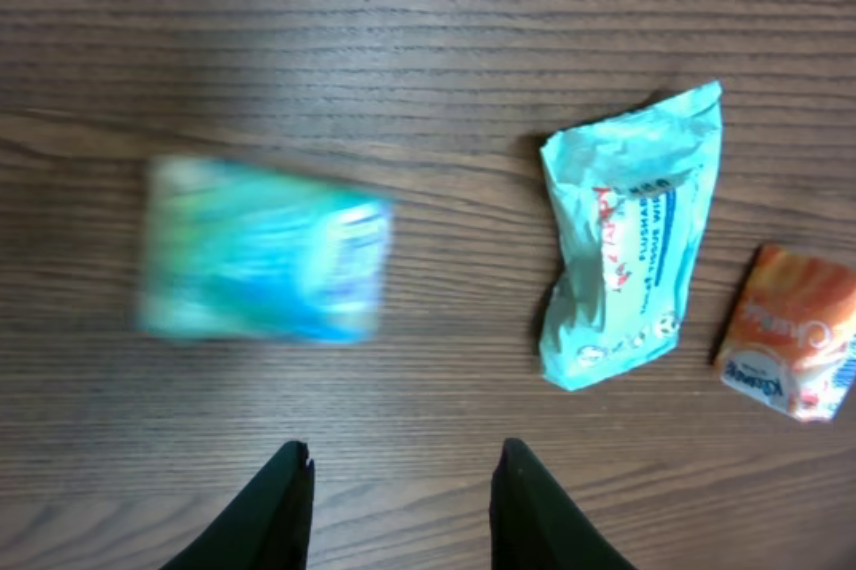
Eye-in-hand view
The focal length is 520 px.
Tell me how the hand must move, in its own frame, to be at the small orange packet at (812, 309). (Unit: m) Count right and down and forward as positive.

[0.200, 0.041, 0.138]

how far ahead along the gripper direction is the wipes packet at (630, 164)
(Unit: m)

0.137

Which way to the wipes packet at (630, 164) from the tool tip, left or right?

right

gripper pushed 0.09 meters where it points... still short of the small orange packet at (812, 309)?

yes

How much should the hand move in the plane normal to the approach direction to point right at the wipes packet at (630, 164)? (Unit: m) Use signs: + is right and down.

[0.101, -0.026]

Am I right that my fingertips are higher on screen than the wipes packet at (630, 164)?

no

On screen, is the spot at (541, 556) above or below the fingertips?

below

